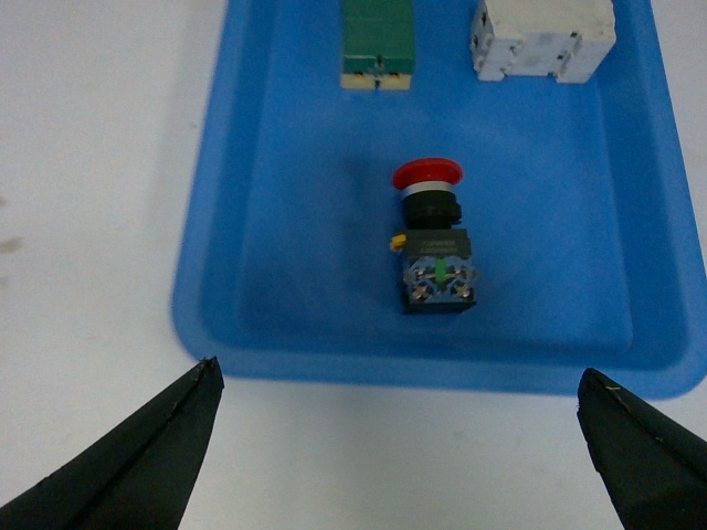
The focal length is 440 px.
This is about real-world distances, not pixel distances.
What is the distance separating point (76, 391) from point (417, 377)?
0.174 metres

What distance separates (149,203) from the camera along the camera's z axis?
26.0cm

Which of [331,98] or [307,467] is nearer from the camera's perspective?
[307,467]

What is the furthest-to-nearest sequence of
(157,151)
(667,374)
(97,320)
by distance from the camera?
1. (157,151)
2. (97,320)
3. (667,374)

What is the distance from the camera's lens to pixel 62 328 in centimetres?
23.6

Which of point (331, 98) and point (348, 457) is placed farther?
point (331, 98)

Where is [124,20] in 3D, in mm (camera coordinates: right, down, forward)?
(-158, -173, 301)

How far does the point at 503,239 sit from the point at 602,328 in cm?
7.3

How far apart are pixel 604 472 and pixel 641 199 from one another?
20.8 centimetres

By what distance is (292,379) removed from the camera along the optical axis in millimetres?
204

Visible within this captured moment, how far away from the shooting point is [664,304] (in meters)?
0.225

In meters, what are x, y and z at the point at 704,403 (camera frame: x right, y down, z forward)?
(0.187, 0.070, 0.233)

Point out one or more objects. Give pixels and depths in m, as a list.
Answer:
- button (433,236): 0.220 m
- green block (376,45): 0.267 m
- blue tray (288,254): 0.252 m
- white block (541,38): 0.265 m

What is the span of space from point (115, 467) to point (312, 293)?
0.589 ft

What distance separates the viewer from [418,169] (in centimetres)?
22.9

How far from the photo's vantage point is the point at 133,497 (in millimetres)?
68

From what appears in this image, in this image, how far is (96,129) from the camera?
275 millimetres

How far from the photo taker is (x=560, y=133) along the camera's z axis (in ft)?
0.926
